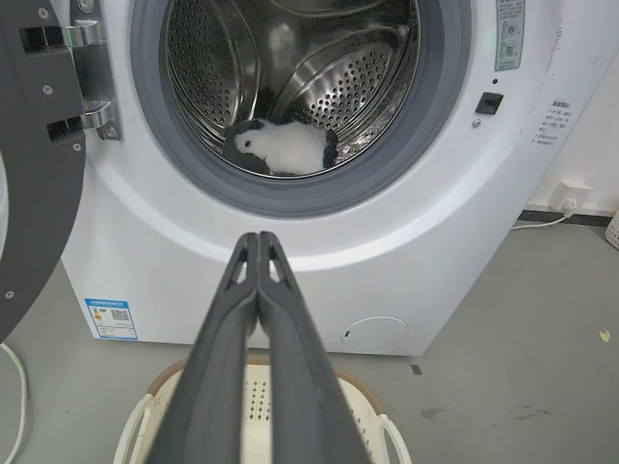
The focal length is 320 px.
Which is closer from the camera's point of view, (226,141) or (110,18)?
(110,18)

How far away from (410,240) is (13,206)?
43.8cm

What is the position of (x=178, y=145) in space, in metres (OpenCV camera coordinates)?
(-0.152, -0.100, 0.343)

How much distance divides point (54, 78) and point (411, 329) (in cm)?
59.3

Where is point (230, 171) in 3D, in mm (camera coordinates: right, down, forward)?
(-115, -87, 438)

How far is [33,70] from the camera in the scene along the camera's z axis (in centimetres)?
21.3

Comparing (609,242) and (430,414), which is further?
(609,242)

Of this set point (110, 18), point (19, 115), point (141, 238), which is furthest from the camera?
point (141, 238)

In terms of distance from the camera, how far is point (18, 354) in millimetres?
489

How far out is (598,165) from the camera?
1074 millimetres

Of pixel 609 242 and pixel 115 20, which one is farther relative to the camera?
pixel 609 242

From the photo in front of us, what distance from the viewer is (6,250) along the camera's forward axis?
239 mm

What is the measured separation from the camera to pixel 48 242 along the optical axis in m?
0.277

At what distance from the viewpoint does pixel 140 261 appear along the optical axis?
0.417m

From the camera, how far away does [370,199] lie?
1.380 ft

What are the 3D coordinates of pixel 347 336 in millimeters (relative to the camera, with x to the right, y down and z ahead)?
(63, 183, 571)

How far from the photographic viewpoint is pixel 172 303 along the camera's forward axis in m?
0.476

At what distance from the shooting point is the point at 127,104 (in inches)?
12.23

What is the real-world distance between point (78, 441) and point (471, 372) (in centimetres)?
69.8

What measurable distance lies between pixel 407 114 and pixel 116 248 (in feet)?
1.347

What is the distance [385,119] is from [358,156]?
61 millimetres

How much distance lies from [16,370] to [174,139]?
0.507m

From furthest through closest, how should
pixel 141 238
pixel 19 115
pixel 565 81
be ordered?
1. pixel 141 238
2. pixel 565 81
3. pixel 19 115
